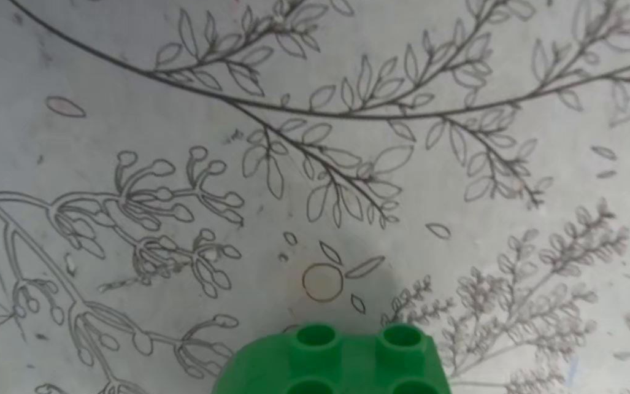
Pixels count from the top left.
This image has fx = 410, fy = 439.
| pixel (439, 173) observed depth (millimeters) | 87 |
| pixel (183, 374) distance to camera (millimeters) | 97 |
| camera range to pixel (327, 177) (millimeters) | 88 |
